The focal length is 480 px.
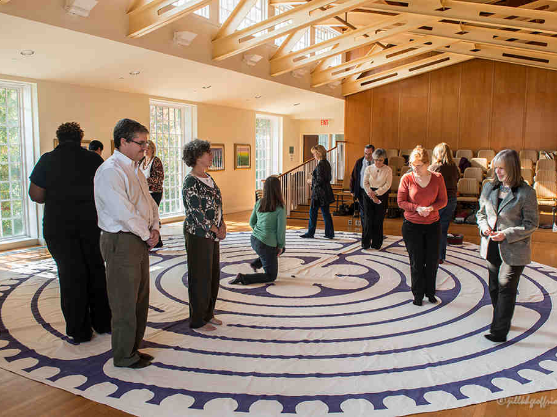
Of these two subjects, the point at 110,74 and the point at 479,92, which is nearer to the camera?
the point at 110,74

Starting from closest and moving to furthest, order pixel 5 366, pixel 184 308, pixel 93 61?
1. pixel 5 366
2. pixel 184 308
3. pixel 93 61

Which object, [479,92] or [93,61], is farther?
[479,92]

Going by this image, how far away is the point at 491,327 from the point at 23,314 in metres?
4.12

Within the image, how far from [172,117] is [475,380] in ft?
30.6

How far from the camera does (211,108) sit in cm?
1179

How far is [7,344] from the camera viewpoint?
150 inches

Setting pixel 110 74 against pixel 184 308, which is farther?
pixel 110 74

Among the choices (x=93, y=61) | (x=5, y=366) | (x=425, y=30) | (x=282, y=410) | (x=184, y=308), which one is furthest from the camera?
(x=425, y=30)

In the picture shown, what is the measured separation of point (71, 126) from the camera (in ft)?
12.5

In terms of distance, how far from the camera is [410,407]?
2.83m

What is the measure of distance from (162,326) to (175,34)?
17.4 feet

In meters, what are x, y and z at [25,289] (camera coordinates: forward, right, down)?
(5.27, -2.74, 0.88)

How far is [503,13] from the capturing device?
7924 millimetres

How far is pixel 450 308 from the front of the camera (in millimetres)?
4623

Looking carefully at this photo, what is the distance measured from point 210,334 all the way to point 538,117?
38.3 ft

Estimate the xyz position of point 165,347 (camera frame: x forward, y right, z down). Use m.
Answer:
(3.72, -0.87, 1.07)

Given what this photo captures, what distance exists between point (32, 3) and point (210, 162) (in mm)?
3654

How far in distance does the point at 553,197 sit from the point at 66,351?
980cm

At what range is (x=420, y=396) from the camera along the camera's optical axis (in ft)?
9.73

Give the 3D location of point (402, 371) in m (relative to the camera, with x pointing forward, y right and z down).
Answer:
(3.29, 0.85, 1.13)

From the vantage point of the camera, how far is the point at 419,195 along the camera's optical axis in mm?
4519

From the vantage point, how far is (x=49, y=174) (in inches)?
145
